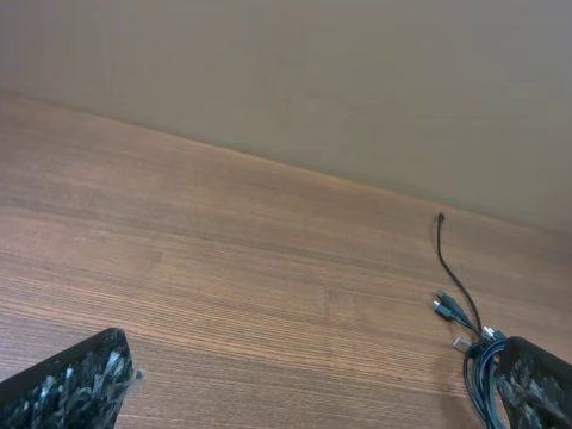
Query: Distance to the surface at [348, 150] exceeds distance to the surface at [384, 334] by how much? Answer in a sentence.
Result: Along the optical axis, the surface at [348, 150] is offset behind the surface at [384, 334] by 27.1 centimetres.
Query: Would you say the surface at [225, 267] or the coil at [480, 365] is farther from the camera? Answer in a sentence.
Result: Of the surface at [225, 267] and the coil at [480, 365], the camera is farther from the surface at [225, 267].
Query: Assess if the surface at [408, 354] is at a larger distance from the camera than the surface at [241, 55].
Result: nope
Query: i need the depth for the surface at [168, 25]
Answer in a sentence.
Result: Looking through the camera, the surface at [168, 25] is about 53.9 centimetres away.
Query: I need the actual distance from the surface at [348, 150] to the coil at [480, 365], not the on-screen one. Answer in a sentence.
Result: The distance of the surface at [348, 150] from the coil at [480, 365] is about 39.3 centimetres.
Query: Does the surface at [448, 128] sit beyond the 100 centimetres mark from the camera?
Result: nope
